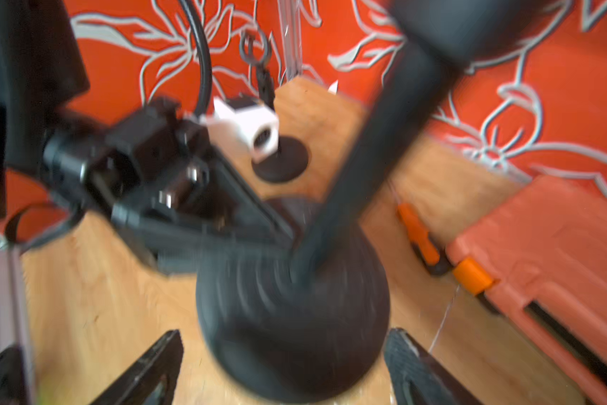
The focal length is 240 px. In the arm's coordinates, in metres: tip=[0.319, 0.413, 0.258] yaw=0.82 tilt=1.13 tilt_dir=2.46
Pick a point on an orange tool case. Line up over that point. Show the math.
Orange tool case: pixel (542, 275)
Going straight down, the gripper lands at: (292, 352)
Error right in the picture ≈ 0.260 m
Error up in the picture ≈ 0.089 m
Picture right, in the arm's axes = (cos(yaw), sin(yaw)) = (cos(0.82), sin(0.82)) = (0.682, 0.731)
Picture up, in the arm's axes = (-sin(yaw), cos(yaw)) = (-0.731, 0.682)
Move = error right × picture right + error up × picture up = 0.260 × (0.682, 0.731) + 0.089 × (-0.731, 0.682) = (0.112, 0.251) m
Target = tip + move = (0.319, 0.413) + (0.112, 0.251) = (0.431, 0.664) m
Distance to move = √(0.112² + 0.251²) = 0.275 m
Lined up before moving (within 0.02 m)? 0.275 ≥ 0.02, so no
